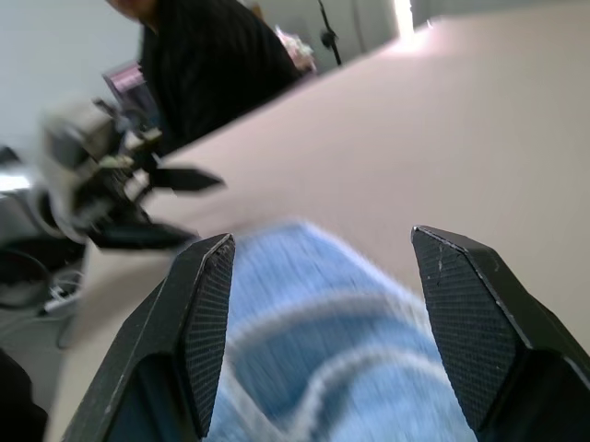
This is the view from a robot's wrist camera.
How far back from the lens is pixel (470, 331) in inches? Answer in a sentence.
Answer:
It's 2.8in away.
is the towel @ (323, 342) further away than 9in from cam
Answer:
no
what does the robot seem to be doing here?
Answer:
it looks like it's handling a cloth on the table, maybe to fold it.
If you measured straight from pixel (96, 143) to the towel @ (323, 342) with a ruler, what would you get in inches? Tell me briefly.
Answer:
Looks like 8.5in.
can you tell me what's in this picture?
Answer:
a wrist camera view of two black gripper fingers over a blue cloth with pale stripes on a light table, with another robot arm and a person in dark clothes blurred in the background.
Ranking pixel (320, 238) and pixel (205, 180) by distance from the camera, which comes out farther? Answer in a sentence.
Answer:
Pixel (205, 180) is more distant.
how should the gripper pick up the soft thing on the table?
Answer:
pinch an edge or a raised fold
